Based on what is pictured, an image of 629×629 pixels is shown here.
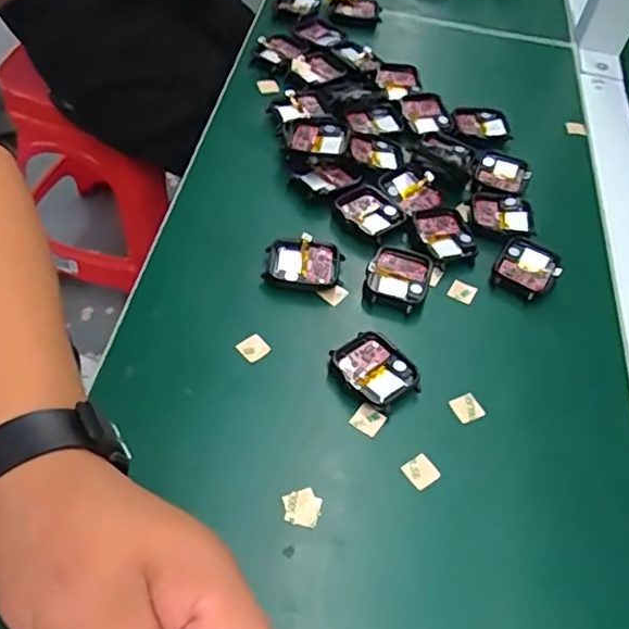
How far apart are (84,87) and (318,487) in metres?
0.765

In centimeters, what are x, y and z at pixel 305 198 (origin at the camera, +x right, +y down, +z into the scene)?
(-0.6, -7.9, 42.8)

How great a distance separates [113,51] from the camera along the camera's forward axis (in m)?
0.819

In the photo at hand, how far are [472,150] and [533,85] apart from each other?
0.139m

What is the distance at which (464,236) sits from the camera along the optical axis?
40.6 cm

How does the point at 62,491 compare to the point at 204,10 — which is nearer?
the point at 62,491

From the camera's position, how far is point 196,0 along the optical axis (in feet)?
2.903

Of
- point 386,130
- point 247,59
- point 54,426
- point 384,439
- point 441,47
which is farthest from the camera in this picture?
point 441,47

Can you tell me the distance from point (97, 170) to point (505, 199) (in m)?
0.782

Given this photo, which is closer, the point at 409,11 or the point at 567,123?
the point at 567,123

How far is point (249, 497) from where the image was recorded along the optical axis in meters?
0.288

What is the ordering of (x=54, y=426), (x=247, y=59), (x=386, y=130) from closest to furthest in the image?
(x=54, y=426) < (x=386, y=130) < (x=247, y=59)

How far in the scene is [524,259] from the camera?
0.404 m

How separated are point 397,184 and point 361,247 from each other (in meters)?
0.060

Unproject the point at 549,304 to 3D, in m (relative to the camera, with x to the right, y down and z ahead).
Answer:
(0.148, -0.006, 0.383)

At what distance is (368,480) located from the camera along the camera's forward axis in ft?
0.981

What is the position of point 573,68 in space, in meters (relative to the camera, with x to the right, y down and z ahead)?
(0.239, -0.225, 0.579)

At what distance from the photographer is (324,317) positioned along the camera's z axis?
1.219 ft

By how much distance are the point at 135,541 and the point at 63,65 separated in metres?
0.823

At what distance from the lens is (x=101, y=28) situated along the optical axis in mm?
802

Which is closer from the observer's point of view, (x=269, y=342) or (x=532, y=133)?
(x=269, y=342)

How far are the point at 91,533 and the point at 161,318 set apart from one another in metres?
0.171

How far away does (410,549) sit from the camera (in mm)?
280
